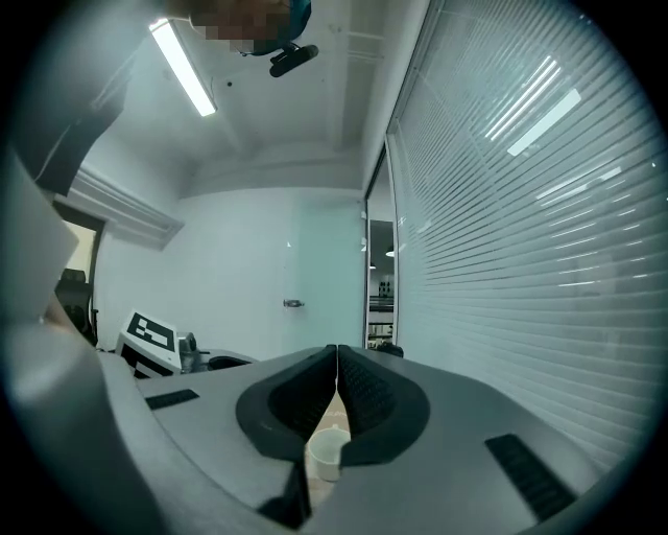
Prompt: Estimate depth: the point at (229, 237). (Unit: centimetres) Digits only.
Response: 195.2

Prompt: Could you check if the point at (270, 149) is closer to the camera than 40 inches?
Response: no

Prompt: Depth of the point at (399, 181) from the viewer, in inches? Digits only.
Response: 34.3

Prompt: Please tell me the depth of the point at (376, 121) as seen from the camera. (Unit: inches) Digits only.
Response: 49.7

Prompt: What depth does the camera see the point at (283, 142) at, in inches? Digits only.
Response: 90.2

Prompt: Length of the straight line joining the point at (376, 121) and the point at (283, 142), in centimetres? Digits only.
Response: 182.9

